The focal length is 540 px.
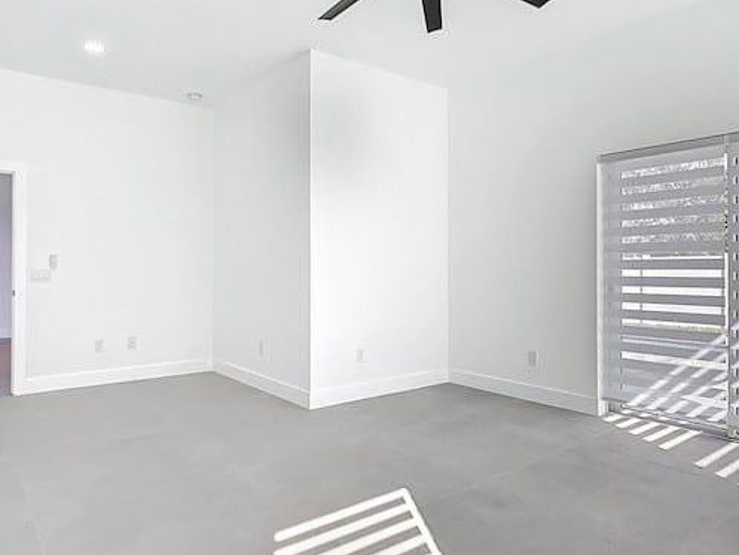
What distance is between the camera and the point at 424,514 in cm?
257

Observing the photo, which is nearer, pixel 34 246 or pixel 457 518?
pixel 457 518

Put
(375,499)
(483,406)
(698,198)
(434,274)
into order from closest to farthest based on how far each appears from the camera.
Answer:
(375,499)
(698,198)
(483,406)
(434,274)

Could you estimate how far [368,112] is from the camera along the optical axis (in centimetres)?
485

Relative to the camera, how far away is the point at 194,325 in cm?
604

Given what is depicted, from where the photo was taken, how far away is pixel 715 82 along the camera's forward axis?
11.6ft

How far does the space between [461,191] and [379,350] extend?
176 cm

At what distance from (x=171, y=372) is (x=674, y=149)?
514cm

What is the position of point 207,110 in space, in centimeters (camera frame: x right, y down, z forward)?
(-184, -189, 612)

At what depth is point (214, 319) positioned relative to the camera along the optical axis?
6.10m

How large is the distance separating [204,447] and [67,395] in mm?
2253

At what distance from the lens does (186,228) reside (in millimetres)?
6018

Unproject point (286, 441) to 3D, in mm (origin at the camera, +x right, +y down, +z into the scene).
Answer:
(-555, 1091, 3644)

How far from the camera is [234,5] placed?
366cm

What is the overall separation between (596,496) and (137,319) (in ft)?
15.4

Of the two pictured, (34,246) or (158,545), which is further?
(34,246)

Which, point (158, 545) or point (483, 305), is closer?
point (158, 545)

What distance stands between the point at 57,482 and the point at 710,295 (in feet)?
13.6

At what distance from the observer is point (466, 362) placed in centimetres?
528

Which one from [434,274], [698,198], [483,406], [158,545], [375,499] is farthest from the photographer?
[434,274]

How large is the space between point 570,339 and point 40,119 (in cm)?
523

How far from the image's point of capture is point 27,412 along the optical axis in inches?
174

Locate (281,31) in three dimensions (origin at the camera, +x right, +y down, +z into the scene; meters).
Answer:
(-0.67, -1.87, 4.09)
